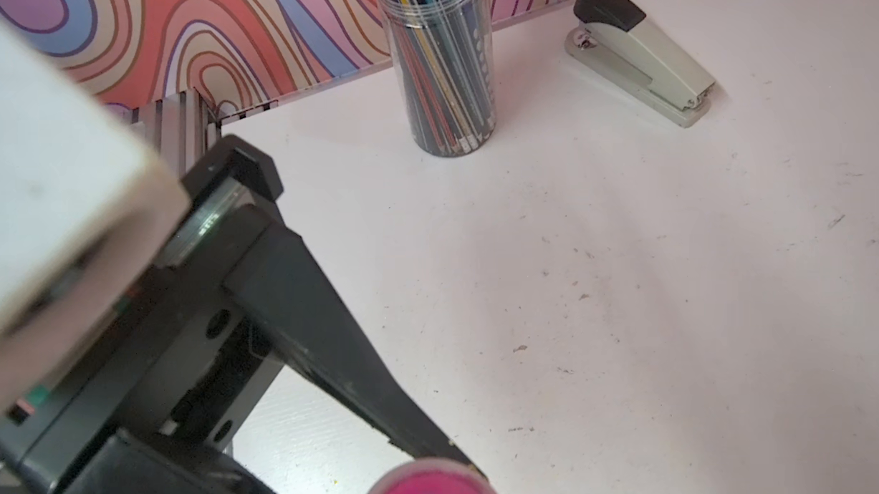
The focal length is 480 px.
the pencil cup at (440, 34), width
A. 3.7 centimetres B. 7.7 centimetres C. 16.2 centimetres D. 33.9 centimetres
B. 7.7 centimetres
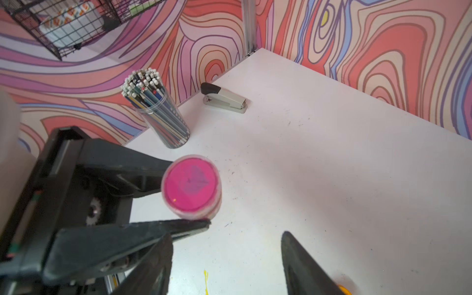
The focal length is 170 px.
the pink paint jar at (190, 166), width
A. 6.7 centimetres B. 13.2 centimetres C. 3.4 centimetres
C. 3.4 centimetres
